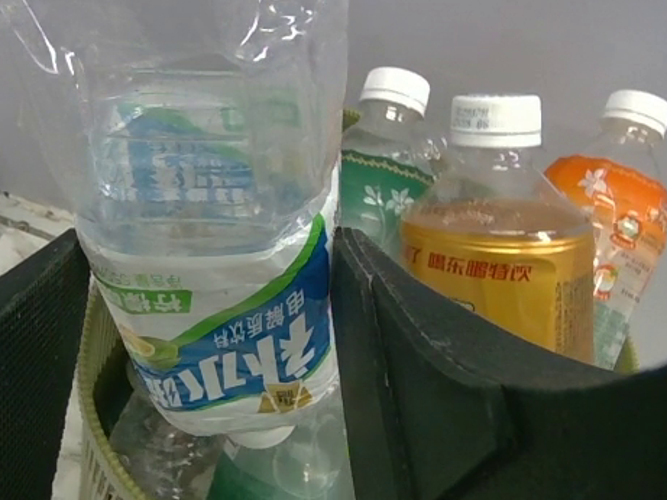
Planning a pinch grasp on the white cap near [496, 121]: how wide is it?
About 0.7 in

